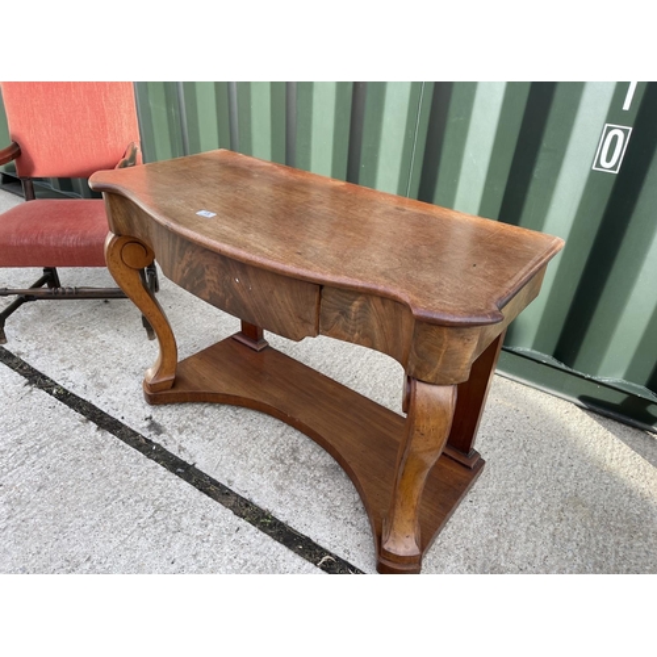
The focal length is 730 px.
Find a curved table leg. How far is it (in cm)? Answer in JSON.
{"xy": [414, 473], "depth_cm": 159.4}
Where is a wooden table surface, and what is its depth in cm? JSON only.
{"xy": [340, 233], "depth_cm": 164.7}
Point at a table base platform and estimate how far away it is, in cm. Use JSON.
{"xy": [326, 426], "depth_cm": 210.2}
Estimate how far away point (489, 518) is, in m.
1.92
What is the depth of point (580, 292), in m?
2.30
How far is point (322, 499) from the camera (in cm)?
195.6
